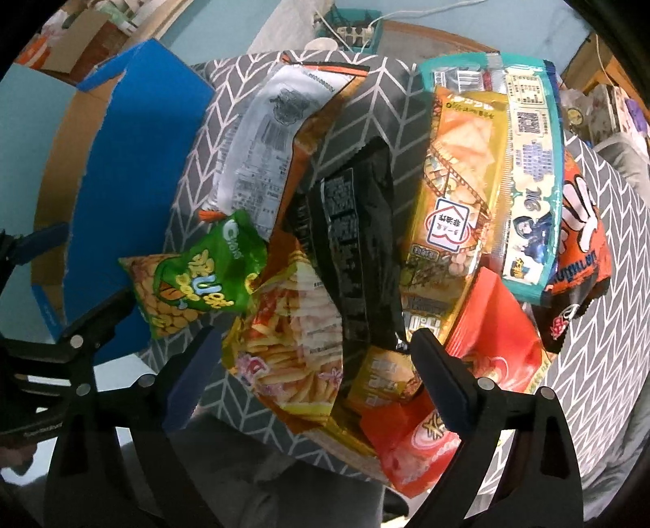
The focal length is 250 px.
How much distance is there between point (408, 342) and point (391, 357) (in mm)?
28

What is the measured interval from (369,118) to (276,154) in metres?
0.088

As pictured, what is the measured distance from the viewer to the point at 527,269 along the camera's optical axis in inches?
4.26

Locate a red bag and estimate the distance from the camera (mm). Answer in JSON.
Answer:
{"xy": [496, 337], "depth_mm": 109}

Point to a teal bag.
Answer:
[532, 182]

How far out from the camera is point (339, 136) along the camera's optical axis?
0.601ft

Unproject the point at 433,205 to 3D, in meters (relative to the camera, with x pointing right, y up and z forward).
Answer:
(0.058, 0.028, 0.110)

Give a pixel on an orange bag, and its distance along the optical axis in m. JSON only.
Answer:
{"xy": [268, 150], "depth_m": 0.146}

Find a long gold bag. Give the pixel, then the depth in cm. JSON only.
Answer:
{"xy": [451, 182], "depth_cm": 10.3}

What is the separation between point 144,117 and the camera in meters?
0.150

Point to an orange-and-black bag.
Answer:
(577, 239)

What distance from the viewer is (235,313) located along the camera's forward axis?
206mm

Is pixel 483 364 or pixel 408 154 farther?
pixel 408 154

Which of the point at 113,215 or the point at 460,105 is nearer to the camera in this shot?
the point at 460,105

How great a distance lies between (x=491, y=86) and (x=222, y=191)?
191 millimetres

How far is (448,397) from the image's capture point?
6.8 centimetres

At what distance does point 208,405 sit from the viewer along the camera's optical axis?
0.217 metres

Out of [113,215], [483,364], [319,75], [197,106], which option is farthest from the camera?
[197,106]

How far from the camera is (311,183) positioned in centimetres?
18.9

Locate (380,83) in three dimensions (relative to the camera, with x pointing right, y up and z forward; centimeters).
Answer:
(5.8, 15.7, 17.2)

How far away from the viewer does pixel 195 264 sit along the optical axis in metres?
0.161

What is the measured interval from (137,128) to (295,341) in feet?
0.681

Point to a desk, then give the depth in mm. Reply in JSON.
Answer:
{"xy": [378, 101], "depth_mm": 174}
